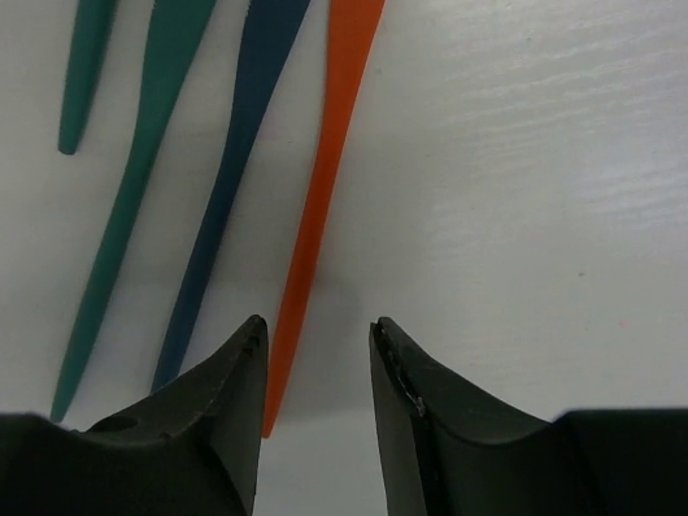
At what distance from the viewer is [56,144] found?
145 millimetres

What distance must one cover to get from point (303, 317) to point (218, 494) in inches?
3.64

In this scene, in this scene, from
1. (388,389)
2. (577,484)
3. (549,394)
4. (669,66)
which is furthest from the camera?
(549,394)

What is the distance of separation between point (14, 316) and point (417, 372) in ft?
0.490

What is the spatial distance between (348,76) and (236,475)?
100mm

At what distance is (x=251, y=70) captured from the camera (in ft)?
0.442

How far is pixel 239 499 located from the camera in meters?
0.096

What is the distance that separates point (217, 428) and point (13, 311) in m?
0.135

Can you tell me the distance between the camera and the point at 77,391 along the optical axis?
7.43 inches

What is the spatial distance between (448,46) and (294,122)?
0.045 metres

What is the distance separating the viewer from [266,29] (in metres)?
0.130

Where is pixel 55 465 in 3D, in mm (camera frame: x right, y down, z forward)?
(-22, 16, 38)

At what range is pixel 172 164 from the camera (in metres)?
0.147

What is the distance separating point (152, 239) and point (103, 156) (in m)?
0.029

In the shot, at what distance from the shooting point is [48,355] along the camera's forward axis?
0.181 meters

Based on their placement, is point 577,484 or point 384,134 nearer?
point 577,484

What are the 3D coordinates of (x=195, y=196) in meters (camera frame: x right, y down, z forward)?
(-0.045, -0.018, 0.152)

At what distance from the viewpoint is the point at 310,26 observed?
0.130 meters

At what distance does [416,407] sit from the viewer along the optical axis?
0.084 metres

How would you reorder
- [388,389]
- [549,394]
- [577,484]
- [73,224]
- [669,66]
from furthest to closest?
[549,394] > [73,224] > [669,66] > [388,389] > [577,484]

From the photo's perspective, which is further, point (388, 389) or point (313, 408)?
point (313, 408)

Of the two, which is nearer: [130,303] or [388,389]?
[388,389]

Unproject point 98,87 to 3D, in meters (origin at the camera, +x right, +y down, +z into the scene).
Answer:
(-0.068, -0.047, 0.138)
